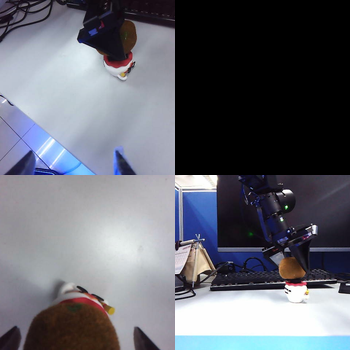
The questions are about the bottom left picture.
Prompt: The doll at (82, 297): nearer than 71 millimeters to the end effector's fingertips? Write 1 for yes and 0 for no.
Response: 1

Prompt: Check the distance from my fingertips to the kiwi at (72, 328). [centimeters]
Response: 2.3

